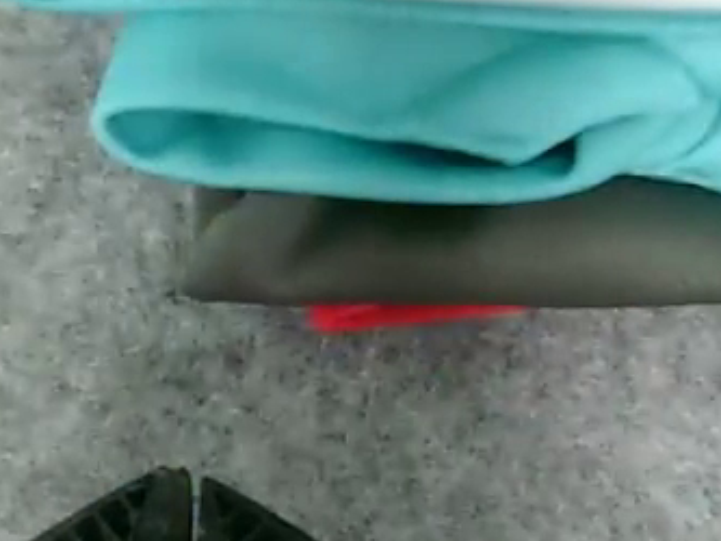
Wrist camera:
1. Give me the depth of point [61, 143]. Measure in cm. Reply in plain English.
Point [61, 143] sits 13.8 centimetres from the camera.
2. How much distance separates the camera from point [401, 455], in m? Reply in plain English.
Measured from the camera, point [401, 455] is 0.139 metres away.
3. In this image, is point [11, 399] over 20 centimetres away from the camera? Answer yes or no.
no
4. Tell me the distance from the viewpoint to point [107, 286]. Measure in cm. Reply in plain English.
The distance between the lens and point [107, 286] is 13.6 centimetres.
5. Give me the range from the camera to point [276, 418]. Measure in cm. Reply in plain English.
The distance from the camera to point [276, 418] is 13.7 centimetres.
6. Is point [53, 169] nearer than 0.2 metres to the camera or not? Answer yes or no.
yes
